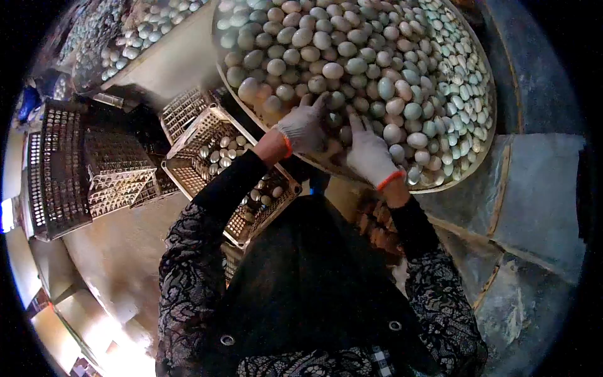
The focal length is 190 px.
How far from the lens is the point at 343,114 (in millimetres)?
396

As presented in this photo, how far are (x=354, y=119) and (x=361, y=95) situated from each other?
0.296ft

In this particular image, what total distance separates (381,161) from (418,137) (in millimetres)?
155

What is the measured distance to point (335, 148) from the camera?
0.39 meters

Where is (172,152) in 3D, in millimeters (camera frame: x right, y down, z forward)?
(-450, -148, 572)

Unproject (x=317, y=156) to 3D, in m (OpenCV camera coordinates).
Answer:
(0.040, -0.076, 0.389)

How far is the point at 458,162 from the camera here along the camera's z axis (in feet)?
1.36

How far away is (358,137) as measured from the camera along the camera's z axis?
1.168ft

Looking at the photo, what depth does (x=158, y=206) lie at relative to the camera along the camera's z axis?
125.9 centimetres

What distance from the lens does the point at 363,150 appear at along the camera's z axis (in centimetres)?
35.3

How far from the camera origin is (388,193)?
0.34 m

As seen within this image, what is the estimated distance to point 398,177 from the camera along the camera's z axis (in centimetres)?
33.4

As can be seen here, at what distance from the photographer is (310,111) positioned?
341 millimetres

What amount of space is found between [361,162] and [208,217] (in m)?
0.29

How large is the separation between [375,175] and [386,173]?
24mm

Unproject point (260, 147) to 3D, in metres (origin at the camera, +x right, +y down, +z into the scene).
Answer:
(-0.059, -0.074, 0.298)
